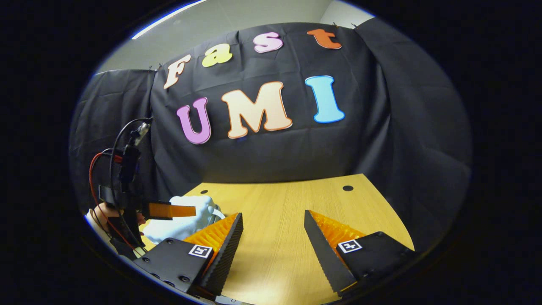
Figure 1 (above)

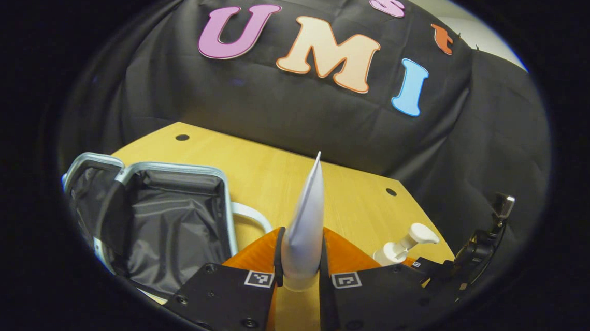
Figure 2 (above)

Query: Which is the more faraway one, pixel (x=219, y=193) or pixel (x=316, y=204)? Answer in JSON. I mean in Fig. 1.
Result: {"value": "pixel (x=219, y=193)"}
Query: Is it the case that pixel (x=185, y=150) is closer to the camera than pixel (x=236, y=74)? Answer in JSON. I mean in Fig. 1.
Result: {"value": false}
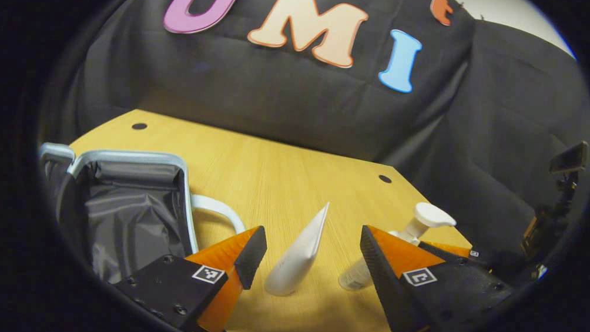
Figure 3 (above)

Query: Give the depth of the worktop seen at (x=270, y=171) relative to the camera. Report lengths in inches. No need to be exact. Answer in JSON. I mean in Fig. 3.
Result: {"value_in": 18}
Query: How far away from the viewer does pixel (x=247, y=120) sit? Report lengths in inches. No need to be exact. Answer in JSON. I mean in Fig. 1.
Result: {"value_in": 29}
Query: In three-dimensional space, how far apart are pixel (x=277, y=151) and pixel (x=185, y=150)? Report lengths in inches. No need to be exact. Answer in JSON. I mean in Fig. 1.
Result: {"value_in": 26}
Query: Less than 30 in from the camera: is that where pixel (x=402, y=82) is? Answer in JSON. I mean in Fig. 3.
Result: {"value": true}
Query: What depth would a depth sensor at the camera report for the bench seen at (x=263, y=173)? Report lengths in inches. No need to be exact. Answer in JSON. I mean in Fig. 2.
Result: {"value_in": 19}
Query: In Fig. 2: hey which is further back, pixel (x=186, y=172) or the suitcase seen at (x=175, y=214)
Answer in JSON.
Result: {"value": "pixel (x=186, y=172)"}
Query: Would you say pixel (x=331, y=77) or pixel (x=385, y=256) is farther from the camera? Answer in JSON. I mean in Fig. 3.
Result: {"value": "pixel (x=331, y=77)"}
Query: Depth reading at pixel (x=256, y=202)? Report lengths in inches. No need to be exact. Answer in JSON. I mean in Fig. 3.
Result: {"value_in": 14}
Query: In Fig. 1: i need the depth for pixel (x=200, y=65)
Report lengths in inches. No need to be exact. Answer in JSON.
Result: {"value_in": 28}
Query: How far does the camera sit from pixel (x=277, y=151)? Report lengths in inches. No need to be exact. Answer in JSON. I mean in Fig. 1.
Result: {"value_in": 30}
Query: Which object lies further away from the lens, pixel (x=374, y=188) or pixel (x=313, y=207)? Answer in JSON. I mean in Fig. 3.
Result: {"value": "pixel (x=374, y=188)"}
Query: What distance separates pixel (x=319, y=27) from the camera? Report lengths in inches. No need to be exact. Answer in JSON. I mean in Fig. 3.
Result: {"value_in": 16}
